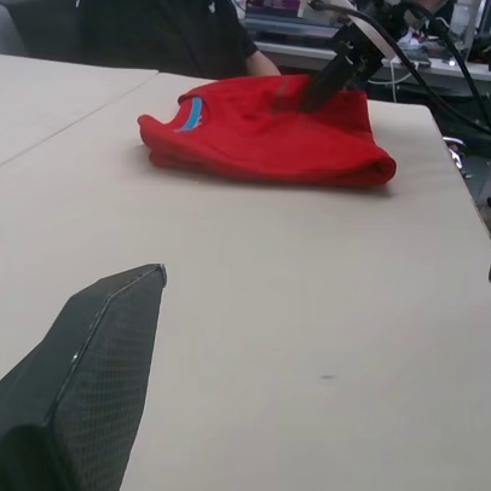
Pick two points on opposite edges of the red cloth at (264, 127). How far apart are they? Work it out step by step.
Real span ≈ 22.5 cm
Endpoints: (139, 122), (371, 133)
Span in the image = √((371 - 139)² + (133 - 122)²) = 232 px
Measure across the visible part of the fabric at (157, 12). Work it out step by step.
Real span ≈ 30.4 cm
Endpoints: (80, 8), (235, 16)
Span in the image = √((235 - 80)² + (16 - 8)²) = 155 px
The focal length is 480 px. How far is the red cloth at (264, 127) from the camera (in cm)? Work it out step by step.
Depth = focal length × real span / span in the image = 480 × 22.5 / 232 = 46.6 cm
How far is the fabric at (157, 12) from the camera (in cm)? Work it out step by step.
Depth = focal length × real span / span in the image = 480 × 30.4 / 155 = 94.1 cm
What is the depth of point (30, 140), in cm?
42.3
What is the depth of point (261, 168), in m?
0.38
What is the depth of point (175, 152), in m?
0.39
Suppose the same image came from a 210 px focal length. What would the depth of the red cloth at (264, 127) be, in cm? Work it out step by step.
Depth = focal length × real span / span in the image = 210 × 22.5 / 232 = 20.4 cm
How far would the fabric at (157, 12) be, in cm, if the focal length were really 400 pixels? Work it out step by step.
Depth = focal length × real span / span in the image = 400 × 30.4 / 155 = 78.5 cm
